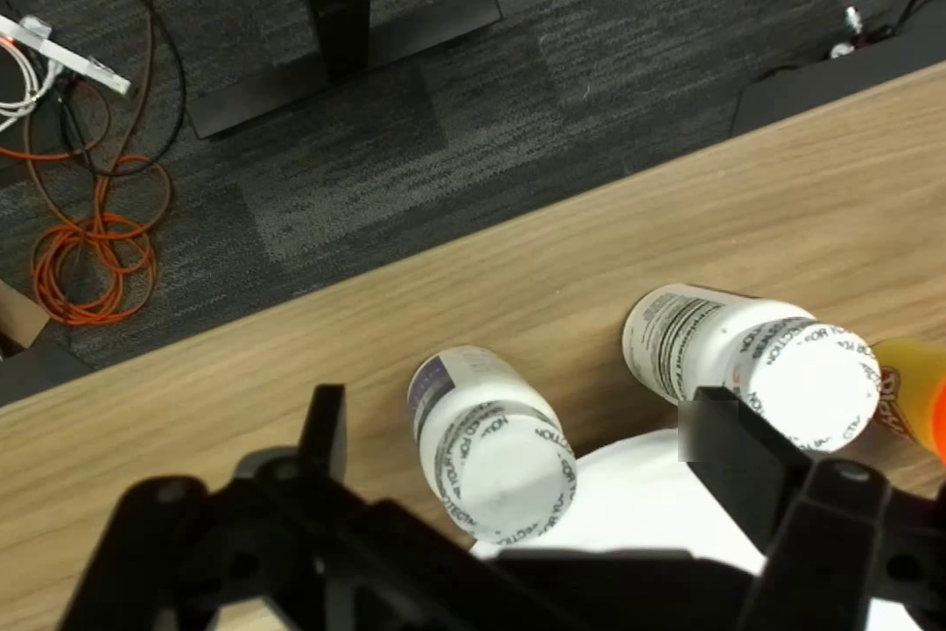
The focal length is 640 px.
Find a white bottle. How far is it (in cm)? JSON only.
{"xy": [705, 338], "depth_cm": 20.7}
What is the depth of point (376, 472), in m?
0.27
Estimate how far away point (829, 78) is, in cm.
112.6
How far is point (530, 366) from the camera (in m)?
0.27
